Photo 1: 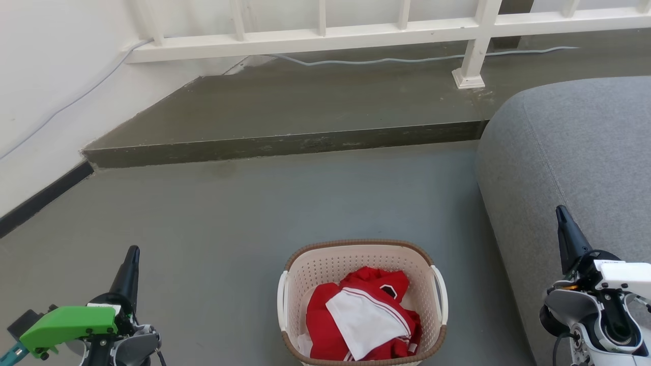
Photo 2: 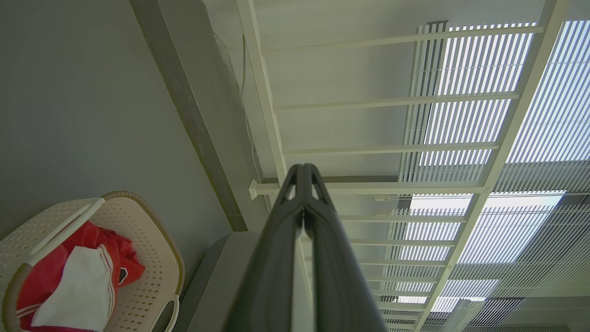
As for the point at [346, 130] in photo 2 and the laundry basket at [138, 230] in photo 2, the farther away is the point at [346, 130] in photo 2.
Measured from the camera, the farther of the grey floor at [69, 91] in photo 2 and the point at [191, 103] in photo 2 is the point at [191, 103] in photo 2.
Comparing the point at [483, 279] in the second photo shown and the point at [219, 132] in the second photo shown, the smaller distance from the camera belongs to the point at [219, 132] in the second photo shown.
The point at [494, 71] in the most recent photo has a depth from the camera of 72.4 cm.
